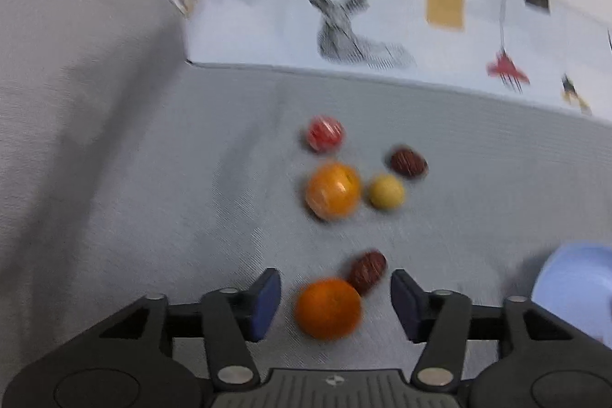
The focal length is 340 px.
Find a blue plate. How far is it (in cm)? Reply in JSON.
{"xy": [584, 283], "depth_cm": 22.9}
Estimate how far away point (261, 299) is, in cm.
10.5
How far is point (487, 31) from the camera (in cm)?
43.1
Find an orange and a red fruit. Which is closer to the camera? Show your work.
Orange: pixel (328, 306), depth: about 17.9 cm
Red fruit: pixel (325, 135), depth: about 26.9 cm
Comparison: 17.9 < 26.9
Answer: orange
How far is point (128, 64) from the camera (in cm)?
19.7
